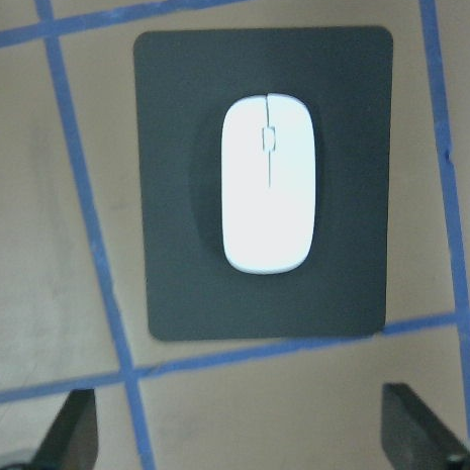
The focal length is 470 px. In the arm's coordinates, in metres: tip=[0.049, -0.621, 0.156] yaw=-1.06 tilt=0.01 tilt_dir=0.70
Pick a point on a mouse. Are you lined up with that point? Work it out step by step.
Mouse: at (267, 130)
Going straight down, the gripper lands at: (220, 293)
Offset right in the image ≈ 0.029 m
Offset up in the image ≈ 0.107 m
Image right, in the arm's axes = (cos(yaw), sin(yaw)) = (cos(-1.06), sin(-1.06)) = (0.489, -0.872)
Image up, in the arm's axes = (-sin(yaw), cos(yaw)) = (0.872, 0.489)
Move = offset right × image right + offset up × image up = 0.029 × (0.489, -0.872) + 0.107 × (0.872, 0.489) = (0.107, 0.027) m
Goal = tip + move = (0.049, -0.621) + (0.107, 0.027) = (0.156, -0.594) m
Distance to move = √(0.107² + 0.027²) = 0.110 m
Lined up (within 0.02 m)? 0.110 ≥ 0.02, so no
